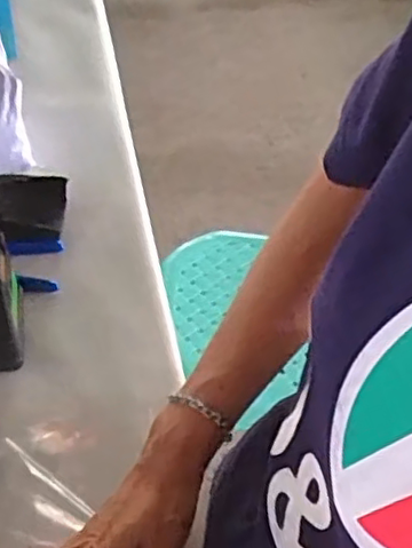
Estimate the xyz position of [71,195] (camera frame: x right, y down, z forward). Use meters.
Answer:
(-0.122, -0.070, 0.638)

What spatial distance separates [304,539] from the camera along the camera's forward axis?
30.8 centimetres

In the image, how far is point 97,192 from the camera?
649 mm

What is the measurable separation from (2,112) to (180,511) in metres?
0.349

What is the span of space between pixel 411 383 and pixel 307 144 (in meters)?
1.592

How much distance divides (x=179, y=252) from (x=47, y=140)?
0.307 m

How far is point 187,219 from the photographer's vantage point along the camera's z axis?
68.17 inches

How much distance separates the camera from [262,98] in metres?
1.883

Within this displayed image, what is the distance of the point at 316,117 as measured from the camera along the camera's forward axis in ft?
6.025

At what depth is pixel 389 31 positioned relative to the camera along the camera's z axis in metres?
2.118

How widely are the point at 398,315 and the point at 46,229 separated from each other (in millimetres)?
405

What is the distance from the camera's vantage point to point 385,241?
262 millimetres

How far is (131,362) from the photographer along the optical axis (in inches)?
21.49

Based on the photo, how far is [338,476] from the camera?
0.270m

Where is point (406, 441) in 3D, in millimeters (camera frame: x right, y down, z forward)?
(68, 58, 248)

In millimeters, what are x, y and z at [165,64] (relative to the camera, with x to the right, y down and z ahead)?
(-115, -540, 1946)
